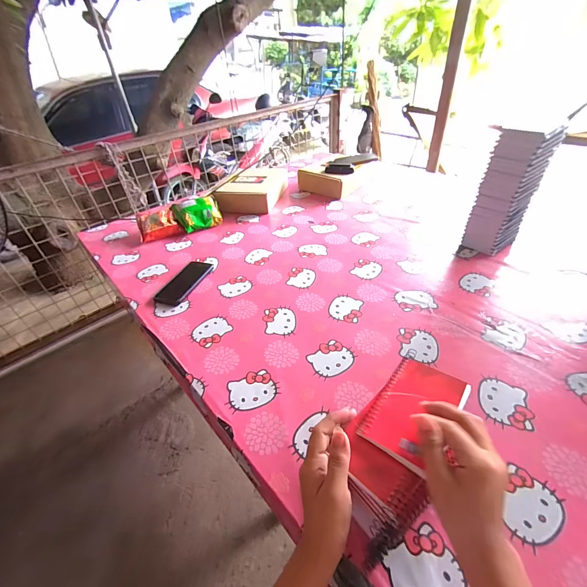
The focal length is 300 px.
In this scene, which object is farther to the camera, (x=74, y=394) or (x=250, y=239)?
(x=74, y=394)

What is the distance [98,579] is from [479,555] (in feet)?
4.47

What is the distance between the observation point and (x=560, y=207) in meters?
1.48

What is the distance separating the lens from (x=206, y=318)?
2.198ft

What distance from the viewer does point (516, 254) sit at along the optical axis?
165.5 cm

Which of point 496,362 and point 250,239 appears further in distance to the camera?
point 250,239

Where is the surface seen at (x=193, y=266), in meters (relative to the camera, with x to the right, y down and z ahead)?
(-0.274, -0.071, 0.836)

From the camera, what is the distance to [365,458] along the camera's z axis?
1.063 feet

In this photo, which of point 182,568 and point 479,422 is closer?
point 479,422

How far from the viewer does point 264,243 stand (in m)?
0.92

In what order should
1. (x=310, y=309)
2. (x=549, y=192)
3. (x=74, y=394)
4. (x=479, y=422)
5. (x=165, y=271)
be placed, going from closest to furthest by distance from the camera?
1. (x=479, y=422)
2. (x=310, y=309)
3. (x=165, y=271)
4. (x=74, y=394)
5. (x=549, y=192)

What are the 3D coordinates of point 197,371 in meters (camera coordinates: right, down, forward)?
(-0.175, 0.143, 0.554)

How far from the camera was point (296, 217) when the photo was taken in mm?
1032

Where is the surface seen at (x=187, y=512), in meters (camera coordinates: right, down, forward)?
(-0.397, 0.823, 1.120)

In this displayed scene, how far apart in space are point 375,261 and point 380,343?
0.28 metres

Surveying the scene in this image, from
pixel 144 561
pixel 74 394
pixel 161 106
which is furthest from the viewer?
pixel 161 106

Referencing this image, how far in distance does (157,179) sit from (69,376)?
0.89 meters

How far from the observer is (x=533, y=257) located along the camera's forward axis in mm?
1630

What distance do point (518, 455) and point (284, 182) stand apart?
3.597ft

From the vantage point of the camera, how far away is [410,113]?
5.777 feet

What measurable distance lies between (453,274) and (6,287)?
136.6 centimetres

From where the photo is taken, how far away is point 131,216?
115.1cm

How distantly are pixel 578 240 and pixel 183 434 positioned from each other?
2.09m
